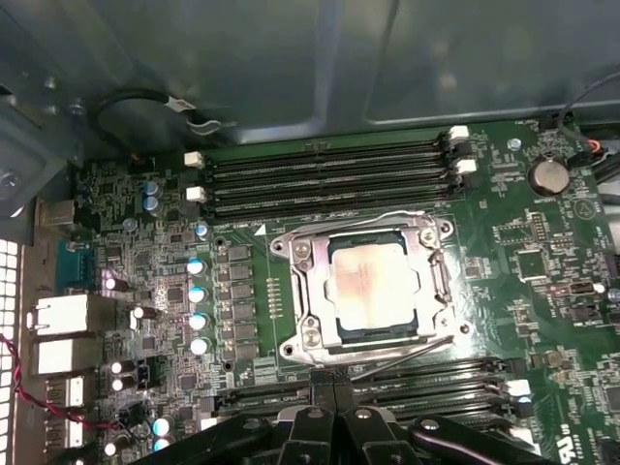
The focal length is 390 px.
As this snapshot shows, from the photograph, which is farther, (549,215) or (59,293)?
(549,215)

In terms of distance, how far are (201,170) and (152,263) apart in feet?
0.190

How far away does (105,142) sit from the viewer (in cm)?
19.8

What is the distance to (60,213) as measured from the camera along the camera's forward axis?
0.190 metres

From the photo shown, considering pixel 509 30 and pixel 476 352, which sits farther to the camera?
pixel 476 352

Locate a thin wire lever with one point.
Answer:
(414, 354)

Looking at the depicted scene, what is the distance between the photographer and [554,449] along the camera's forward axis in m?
0.192

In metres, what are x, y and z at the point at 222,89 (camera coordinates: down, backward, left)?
(-0.069, -0.181, 0.040)

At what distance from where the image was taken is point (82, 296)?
177 millimetres

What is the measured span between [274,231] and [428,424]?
0.132 meters

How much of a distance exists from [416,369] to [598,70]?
179 mm

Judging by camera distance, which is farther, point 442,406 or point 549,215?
point 549,215

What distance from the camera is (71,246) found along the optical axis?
0.205 metres

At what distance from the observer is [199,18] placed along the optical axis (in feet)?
0.454

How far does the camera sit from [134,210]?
0.217 metres

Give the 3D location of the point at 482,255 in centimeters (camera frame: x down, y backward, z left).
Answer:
(1.0, -21.4, -9.8)

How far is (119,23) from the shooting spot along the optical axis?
136 millimetres

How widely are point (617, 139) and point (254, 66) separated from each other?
0.241m
